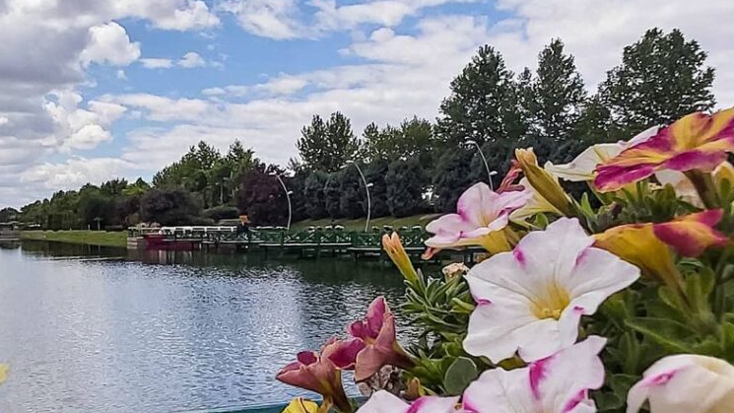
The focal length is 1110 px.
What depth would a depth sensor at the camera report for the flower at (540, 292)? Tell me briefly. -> Close to 17.1 inches.
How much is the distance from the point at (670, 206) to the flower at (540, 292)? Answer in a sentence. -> They're about 2.5 inches apart.
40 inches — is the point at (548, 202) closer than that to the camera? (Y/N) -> Y
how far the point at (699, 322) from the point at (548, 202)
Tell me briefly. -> 2.9 inches
